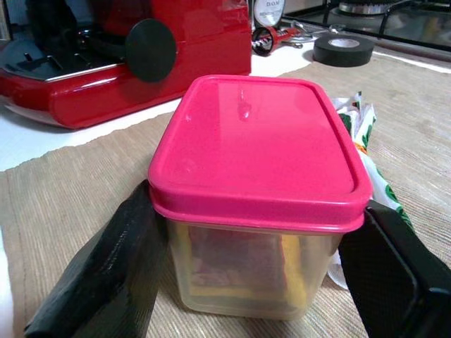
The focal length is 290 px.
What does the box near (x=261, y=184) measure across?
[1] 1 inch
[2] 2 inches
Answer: 2
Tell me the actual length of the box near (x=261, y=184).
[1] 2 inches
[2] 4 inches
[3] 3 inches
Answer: 2
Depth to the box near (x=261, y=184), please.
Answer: 3 inches
